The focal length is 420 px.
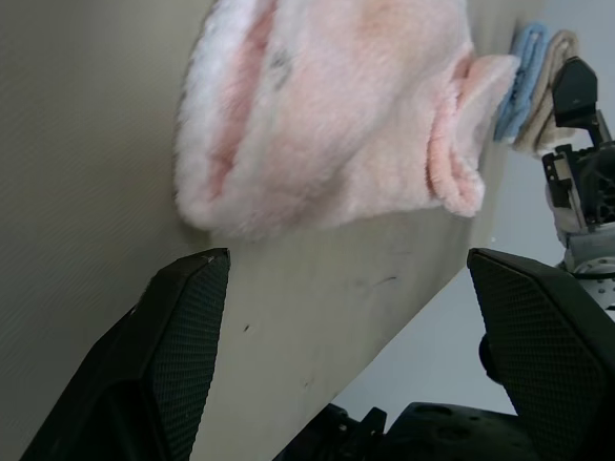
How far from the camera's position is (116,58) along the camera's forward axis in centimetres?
8.2

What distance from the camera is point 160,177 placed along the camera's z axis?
96 mm

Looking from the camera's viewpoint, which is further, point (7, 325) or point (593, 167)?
point (593, 167)

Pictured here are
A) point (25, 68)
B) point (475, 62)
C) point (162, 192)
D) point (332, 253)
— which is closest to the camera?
point (25, 68)

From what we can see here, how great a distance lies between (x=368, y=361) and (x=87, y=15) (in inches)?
10.13

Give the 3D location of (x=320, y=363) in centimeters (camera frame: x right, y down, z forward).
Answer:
(0.6, 6.7, 20.8)

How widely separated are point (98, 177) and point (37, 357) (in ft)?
0.126

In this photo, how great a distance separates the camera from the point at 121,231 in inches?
3.59

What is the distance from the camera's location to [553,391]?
0.069 meters

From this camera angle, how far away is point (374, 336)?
0.280m

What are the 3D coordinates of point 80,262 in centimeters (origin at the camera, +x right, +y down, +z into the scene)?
(-4.7, 0.7, 8.5)

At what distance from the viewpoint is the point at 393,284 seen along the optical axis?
292mm

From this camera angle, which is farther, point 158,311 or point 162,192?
point 162,192

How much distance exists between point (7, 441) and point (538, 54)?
0.623 m

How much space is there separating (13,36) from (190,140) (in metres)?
0.040

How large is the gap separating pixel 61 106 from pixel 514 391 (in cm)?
10.2

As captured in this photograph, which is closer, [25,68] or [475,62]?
[25,68]

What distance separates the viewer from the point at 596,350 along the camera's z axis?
6.1 centimetres

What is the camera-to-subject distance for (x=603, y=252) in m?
0.361

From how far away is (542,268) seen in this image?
8.1 centimetres

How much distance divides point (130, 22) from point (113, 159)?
0.028 m

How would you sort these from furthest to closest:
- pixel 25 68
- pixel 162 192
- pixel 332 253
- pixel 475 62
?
pixel 475 62 → pixel 332 253 → pixel 162 192 → pixel 25 68

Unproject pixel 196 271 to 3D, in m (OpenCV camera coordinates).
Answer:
(-0.022, 0.008, 0.083)
